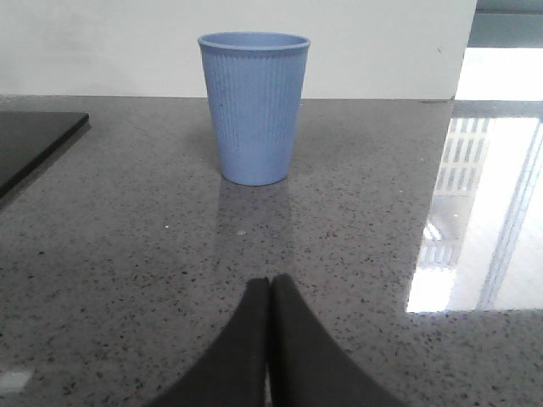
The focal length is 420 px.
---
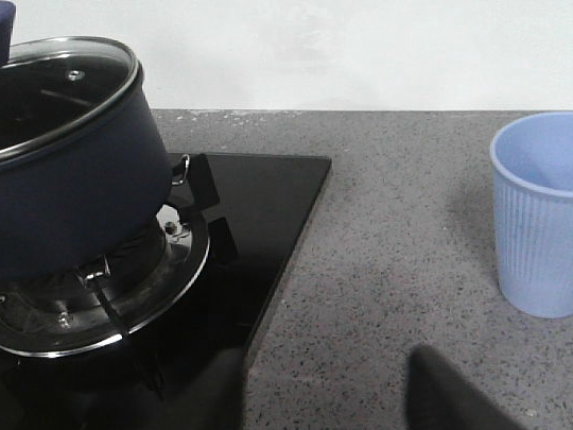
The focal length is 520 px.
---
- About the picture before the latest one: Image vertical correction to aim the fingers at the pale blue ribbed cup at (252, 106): Up
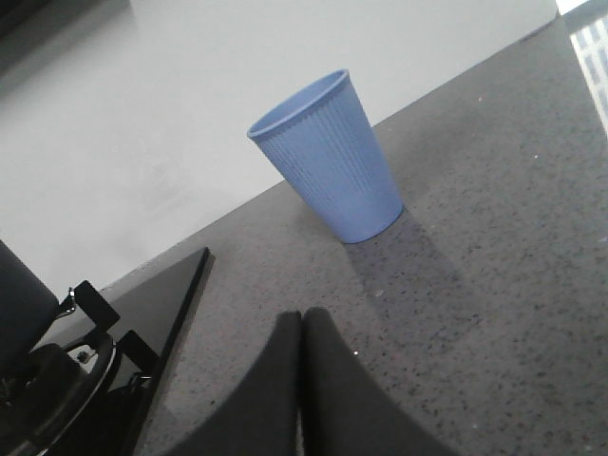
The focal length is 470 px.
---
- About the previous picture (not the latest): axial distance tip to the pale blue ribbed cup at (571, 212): 15 centimeters
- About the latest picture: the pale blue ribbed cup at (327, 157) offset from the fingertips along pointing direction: 20 centimeters
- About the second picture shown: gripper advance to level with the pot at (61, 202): 18 centimeters
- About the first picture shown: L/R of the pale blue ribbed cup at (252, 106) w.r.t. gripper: Left
